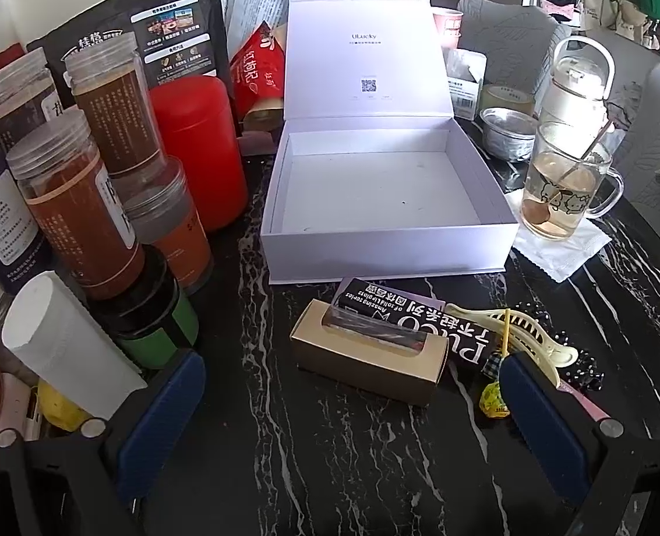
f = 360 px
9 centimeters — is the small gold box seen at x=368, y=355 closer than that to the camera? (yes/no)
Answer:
No
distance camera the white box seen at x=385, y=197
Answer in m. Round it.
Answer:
0.40 meters
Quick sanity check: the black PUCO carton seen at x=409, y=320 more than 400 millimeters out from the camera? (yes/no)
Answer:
No
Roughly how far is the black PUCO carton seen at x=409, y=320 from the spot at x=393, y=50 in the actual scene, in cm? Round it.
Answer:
39 centimeters
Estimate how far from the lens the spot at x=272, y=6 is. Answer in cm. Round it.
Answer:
48 centimeters
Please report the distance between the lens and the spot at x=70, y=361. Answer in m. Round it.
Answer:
0.17 meters
